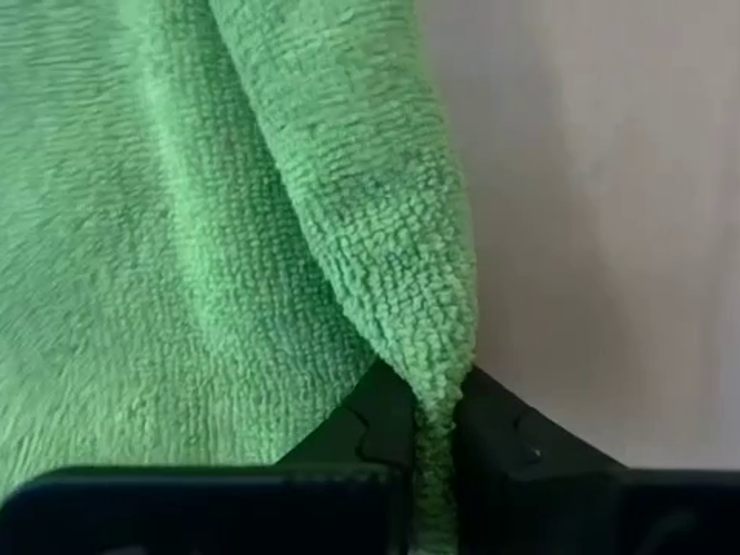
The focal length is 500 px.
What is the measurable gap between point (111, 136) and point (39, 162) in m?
0.02

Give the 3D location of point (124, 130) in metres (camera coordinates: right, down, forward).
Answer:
(-0.051, -0.030, 0.104)

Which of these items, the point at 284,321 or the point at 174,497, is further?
the point at 284,321

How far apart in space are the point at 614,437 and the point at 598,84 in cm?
6.9

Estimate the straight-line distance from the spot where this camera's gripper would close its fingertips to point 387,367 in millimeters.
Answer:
21

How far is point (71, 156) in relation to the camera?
0.10 metres

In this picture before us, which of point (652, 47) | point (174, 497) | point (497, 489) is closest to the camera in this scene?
point (174, 497)

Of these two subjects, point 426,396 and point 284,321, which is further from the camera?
point 284,321

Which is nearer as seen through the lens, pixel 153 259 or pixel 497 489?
pixel 497 489

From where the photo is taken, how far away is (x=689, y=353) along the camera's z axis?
0.315 ft

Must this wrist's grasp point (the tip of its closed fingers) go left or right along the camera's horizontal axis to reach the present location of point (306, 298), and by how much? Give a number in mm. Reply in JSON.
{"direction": "left", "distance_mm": 26}

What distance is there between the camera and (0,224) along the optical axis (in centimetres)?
10.6

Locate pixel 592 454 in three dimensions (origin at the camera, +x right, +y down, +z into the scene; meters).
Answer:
(0.028, 0.022, 0.061)

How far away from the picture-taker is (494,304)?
9.6cm

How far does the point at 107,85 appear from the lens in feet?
0.34

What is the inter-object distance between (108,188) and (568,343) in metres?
0.10

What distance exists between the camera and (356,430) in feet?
0.22

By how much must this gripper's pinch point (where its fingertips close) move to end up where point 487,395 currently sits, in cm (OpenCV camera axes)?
(0.6, -0.2, -3.1)

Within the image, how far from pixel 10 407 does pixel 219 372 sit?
4.6 centimetres

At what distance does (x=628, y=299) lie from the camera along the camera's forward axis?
0.311ft

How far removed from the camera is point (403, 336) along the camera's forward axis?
0.09 m

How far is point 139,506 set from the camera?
0.04m

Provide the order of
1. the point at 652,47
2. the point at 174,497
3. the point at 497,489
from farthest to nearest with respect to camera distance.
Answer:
1. the point at 652,47
2. the point at 497,489
3. the point at 174,497

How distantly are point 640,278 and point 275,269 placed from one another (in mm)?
71

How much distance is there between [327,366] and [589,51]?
0.08m

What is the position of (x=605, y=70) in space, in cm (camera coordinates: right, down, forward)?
(4.3, -3.8, 8.9)
